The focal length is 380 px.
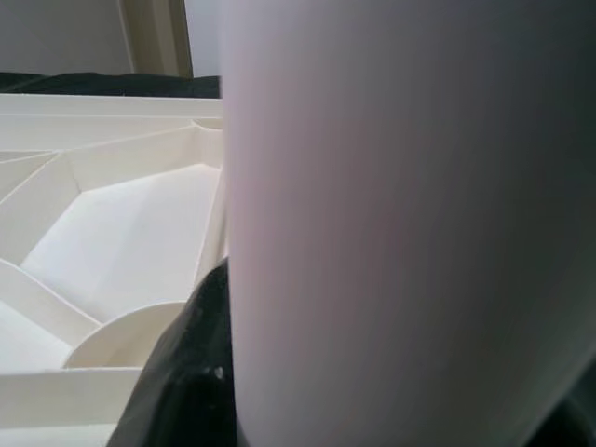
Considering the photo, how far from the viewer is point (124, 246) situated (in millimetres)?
235

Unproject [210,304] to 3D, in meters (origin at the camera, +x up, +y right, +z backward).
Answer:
(-0.016, -0.016, -0.069)

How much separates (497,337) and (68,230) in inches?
10.69

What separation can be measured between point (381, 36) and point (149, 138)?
0.319m

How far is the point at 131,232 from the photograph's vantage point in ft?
0.823

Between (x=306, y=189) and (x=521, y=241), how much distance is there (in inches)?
1.08

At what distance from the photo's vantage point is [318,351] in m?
0.056

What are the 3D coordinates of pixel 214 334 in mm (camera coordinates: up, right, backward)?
(-21, -15, -65)

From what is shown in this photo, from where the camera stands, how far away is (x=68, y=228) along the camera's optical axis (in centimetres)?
25.3

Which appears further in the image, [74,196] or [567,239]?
[74,196]

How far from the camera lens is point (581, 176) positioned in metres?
0.042

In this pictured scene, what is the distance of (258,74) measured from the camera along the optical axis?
0.051m

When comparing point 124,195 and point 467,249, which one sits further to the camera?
point 124,195

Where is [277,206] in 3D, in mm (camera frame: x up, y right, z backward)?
(2, -3, -53)

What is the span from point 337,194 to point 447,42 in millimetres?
21

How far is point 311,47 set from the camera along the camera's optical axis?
1.74 inches

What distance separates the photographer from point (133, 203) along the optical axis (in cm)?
28.5

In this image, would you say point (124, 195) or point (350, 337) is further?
point (124, 195)

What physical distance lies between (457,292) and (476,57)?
0.028 m

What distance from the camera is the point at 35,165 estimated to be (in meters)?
0.279
